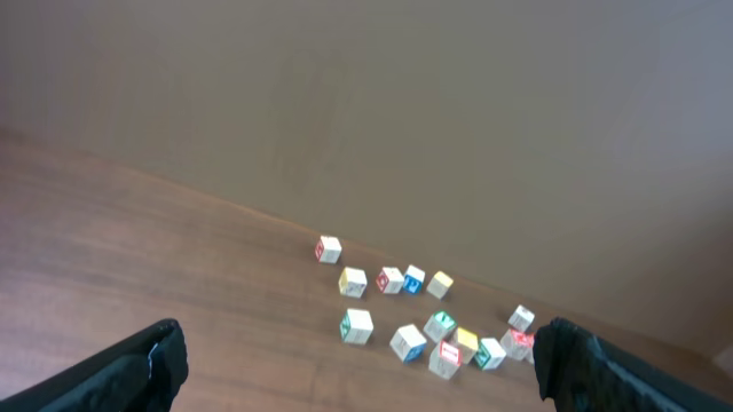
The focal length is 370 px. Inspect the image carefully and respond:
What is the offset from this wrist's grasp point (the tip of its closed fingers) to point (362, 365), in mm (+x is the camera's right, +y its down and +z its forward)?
(-5, 155, 346)

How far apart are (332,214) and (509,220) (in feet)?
1.05

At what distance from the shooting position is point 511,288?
75.1cm

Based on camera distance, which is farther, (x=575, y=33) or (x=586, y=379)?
(x=575, y=33)

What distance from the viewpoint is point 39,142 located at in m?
0.56

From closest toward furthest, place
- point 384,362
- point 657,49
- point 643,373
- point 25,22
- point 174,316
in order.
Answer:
point 643,373 → point 174,316 → point 384,362 → point 25,22 → point 657,49

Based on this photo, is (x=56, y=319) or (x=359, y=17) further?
(x=359, y=17)

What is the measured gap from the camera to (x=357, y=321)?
1.512ft

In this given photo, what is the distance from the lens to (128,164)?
598 millimetres

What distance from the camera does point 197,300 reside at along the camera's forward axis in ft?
1.40

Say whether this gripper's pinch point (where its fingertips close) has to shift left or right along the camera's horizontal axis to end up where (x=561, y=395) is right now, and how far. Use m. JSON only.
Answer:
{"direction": "right", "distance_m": 0.048}

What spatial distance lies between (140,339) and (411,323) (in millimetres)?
500

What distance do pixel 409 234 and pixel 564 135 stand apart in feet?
1.00

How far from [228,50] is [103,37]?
0.17 m

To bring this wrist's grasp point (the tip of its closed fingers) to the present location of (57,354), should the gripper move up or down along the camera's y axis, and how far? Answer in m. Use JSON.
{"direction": "down", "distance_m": 0.094}

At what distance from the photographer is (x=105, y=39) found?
1.681ft

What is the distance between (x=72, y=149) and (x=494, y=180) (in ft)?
2.25

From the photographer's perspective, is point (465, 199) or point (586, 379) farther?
point (465, 199)

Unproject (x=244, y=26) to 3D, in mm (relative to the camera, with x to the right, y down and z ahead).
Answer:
(-170, -250, 512)

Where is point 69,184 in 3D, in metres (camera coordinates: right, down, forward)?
(-0.412, -0.031, 0.508)

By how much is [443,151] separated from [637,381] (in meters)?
0.56

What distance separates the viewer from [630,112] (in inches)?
23.26

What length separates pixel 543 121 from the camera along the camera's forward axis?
59.2 cm

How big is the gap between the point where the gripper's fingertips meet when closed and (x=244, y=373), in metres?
0.33

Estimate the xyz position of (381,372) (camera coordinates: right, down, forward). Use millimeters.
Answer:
(17, 198, 443)

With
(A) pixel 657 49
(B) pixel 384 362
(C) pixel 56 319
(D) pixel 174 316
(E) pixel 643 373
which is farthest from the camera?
(A) pixel 657 49

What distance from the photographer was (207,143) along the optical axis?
58.7cm
